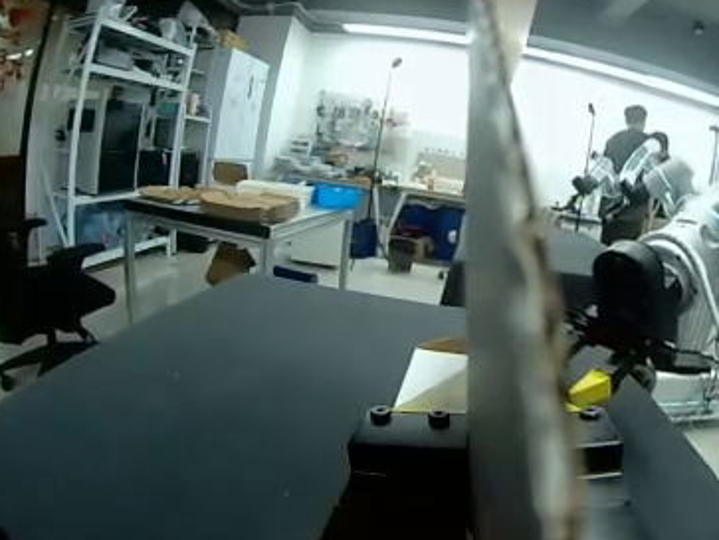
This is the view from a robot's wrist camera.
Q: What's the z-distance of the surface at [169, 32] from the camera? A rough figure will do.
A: roughly 257 cm
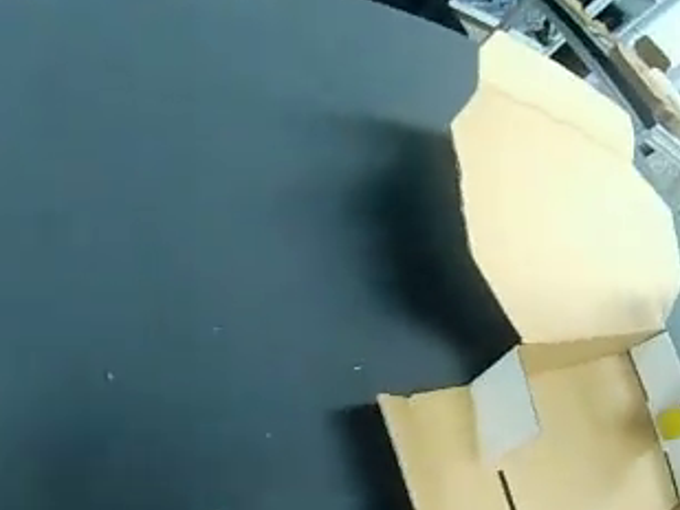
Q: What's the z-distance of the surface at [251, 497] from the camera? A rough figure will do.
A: roughly 15 cm
